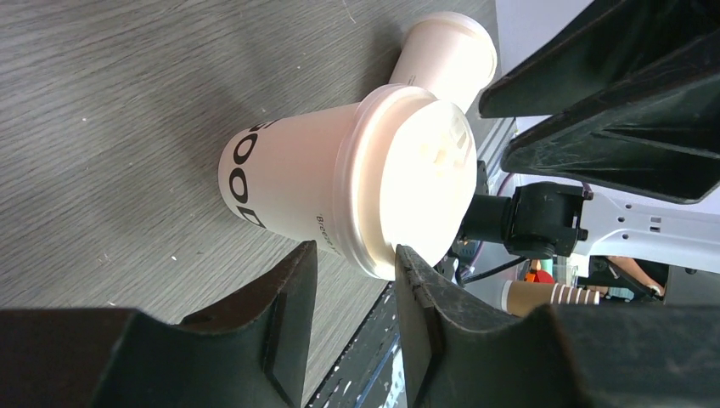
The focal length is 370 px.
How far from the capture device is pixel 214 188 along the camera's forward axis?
212 mm

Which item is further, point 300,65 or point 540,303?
point 540,303

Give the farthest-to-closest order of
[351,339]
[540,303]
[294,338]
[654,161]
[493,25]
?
[540,303]
[493,25]
[351,339]
[654,161]
[294,338]

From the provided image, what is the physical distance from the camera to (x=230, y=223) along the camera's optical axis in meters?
0.22

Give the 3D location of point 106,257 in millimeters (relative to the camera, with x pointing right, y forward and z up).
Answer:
(-119, 170, -24)

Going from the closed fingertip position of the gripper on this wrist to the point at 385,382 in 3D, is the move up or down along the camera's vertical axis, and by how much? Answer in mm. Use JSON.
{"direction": "down", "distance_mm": 167}

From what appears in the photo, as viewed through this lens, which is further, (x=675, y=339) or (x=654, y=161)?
(x=654, y=161)

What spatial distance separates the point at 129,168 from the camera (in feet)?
0.57

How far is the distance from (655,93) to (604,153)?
0.099 ft

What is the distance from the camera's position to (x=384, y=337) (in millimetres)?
382

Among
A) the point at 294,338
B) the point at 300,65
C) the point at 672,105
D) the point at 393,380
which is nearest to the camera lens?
the point at 294,338

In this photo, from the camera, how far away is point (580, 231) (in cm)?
39.9

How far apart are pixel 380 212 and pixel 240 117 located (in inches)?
5.25

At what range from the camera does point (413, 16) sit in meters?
0.37

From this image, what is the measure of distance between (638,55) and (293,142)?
0.16 metres

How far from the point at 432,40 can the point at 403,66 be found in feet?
0.10

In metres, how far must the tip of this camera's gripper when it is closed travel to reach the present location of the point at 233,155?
0.10

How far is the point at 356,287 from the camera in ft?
1.10

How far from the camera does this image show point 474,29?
11.89 inches

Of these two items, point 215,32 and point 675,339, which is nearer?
point 675,339

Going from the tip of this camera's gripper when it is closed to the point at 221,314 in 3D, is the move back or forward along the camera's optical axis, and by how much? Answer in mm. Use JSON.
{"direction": "back", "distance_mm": 75}

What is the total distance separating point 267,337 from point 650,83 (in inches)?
5.72

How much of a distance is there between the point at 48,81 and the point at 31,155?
0.101 ft

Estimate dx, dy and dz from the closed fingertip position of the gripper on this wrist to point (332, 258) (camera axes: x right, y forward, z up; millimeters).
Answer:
(-20, 155, -26)

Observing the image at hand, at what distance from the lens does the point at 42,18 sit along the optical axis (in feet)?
0.47

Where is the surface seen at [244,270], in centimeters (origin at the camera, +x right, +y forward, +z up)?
(-7.4, 23.4, -4.1)

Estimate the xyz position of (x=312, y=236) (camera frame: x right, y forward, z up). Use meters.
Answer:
(-0.020, 0.160, -0.013)
